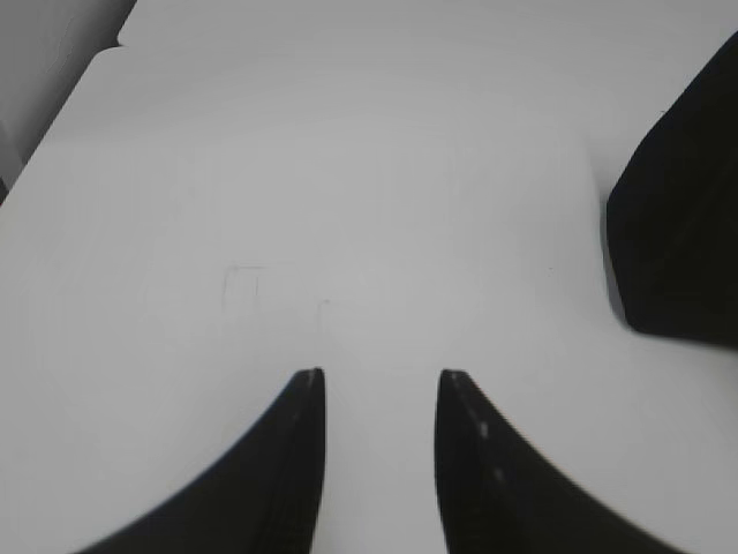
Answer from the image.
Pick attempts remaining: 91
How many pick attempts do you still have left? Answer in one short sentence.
I have 91 pick attempts left.

Which is further off, the point at column 680, row 231 or the surface at column 303, row 253? Use a full sentence.
Comparing the surface at column 303, row 253 and the point at column 680, row 231, the more distant object is the surface at column 303, row 253.

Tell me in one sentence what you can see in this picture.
I see a mostly empty, pale flat surface with a few faint marks, a black object cut off by the right edge, and two dark gripper fingers at the bottom.

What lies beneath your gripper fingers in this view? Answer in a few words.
A pale, flat surface

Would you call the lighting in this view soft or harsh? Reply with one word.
Soft

